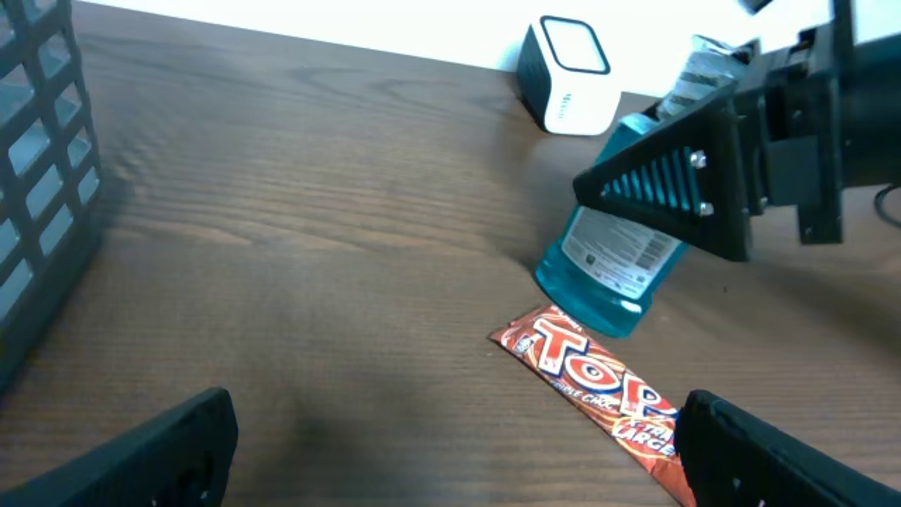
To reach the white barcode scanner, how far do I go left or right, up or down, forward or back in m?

0.116 m right / 0.023 m up / 0.423 m forward.

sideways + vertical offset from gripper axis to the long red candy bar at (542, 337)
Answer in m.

0.055 m right / 0.099 m down.

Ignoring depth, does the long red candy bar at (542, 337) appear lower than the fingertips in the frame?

No.

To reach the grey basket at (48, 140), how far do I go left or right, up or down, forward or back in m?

0.174 m left / 0.031 m up / 0.126 m forward.

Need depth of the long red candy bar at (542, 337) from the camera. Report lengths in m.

0.284 m.

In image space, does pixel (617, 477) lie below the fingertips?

Yes.

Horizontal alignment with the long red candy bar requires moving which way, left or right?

Right.

